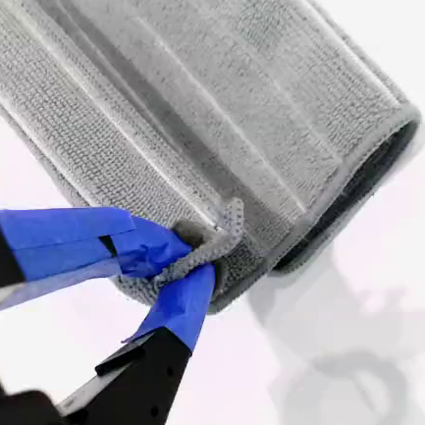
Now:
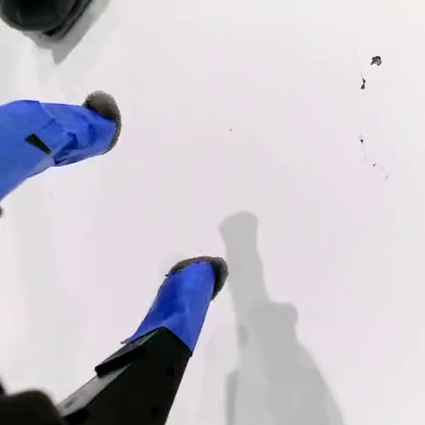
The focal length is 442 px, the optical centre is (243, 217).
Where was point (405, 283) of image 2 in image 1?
out of view
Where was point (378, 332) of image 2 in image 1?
out of view
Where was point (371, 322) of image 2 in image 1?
out of view
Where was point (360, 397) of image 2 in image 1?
out of view
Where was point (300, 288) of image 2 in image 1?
out of view
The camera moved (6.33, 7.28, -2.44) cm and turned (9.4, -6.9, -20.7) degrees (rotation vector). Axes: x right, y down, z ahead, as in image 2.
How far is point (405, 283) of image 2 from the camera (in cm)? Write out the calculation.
In image 1: out of view, so can't triangulate
Depth ~ 14.6 cm
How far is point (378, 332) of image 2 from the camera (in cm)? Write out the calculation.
In image 1: out of view, so can't triangulate
Depth ~ 15.0 cm
